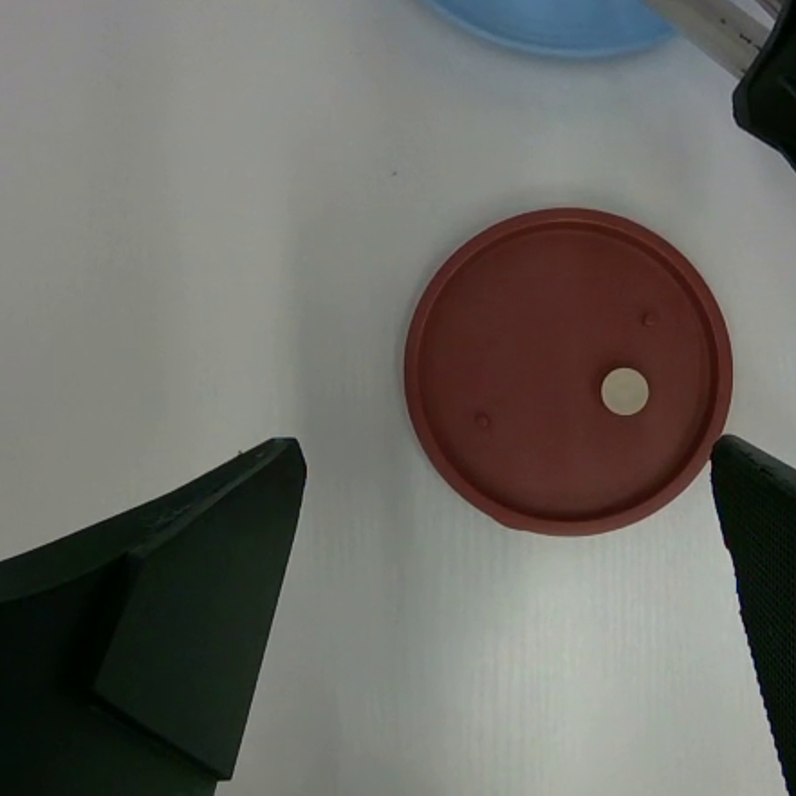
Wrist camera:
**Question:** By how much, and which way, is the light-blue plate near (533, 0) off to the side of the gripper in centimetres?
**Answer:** right by 1.4 centimeters

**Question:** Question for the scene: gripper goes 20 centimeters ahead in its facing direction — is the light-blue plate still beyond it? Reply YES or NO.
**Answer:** YES

